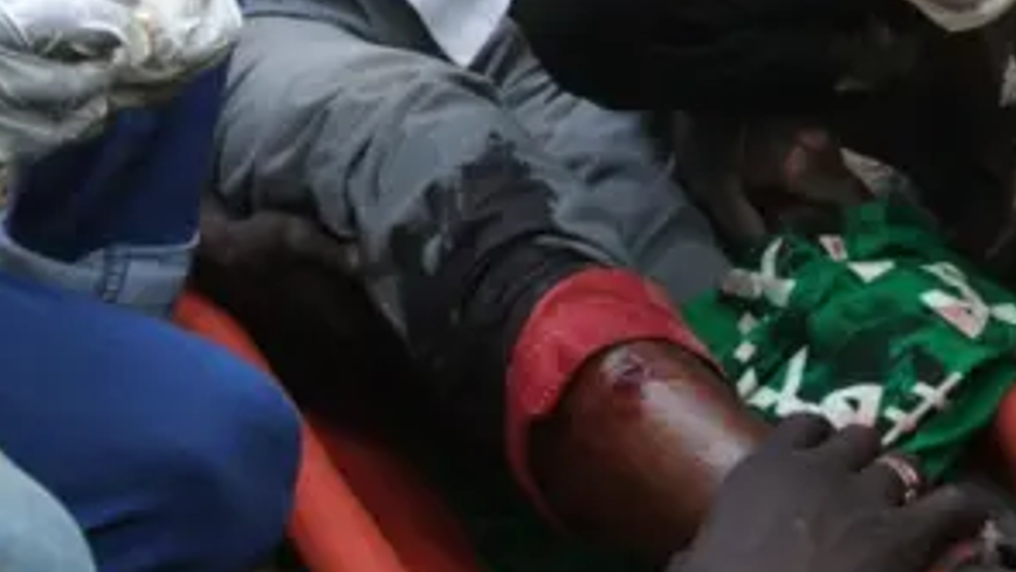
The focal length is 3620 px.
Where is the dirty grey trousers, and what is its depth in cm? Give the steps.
Position in the image: (442, 167)
Edges: (239, 53), (687, 301)
Apparent size = √((687 - 239)² + (301 - 53)²) = 512 px
Actual size ≈ 30.8 cm
Depth = focal length × actual size / apparent size = 3620 × 30.8 / 512 = 217.8 cm
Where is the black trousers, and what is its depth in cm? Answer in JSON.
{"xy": [831, 1], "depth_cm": 217.3}
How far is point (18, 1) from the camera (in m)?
1.78
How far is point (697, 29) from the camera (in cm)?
218.9
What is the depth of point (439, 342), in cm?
206.8
